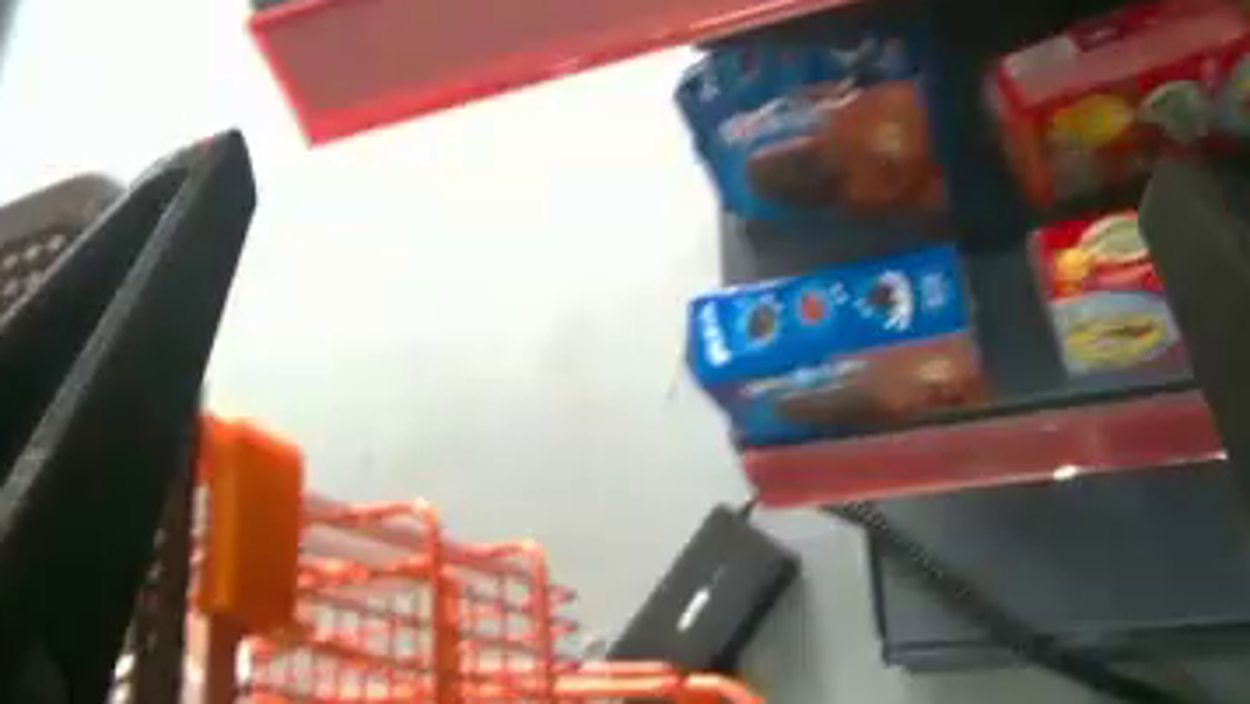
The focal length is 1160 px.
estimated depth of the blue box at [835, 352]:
19.4 inches
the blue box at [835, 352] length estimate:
4.7 inches
